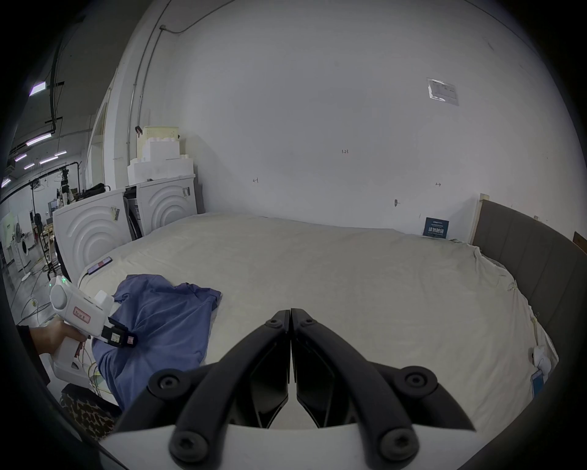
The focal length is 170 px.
Prompt: Estimate the camera's range to point <269, 233>.
Response: 0.898 metres.

Prompt: quick q: point <216, 170> under 0.9 metres from the cam? (Y/N)
Response: N

Prompt: Does the camera see point <162, 326> from a shorter distance than point <191, 197>? (Y/N)
Response: Y

Prompt: What is the depth value of point <229, 217>?
Response: That's 1.195 metres.

Prompt: Ranking point <240, 219> and point <411, 151> by distance from the camera, which comes out farther?
Response: The farther one is point <240, 219>.

Prompt: I need the actual distance from point <216, 170> to point <191, 197>, not the on-screen one.
Response: roughly 0.325 metres

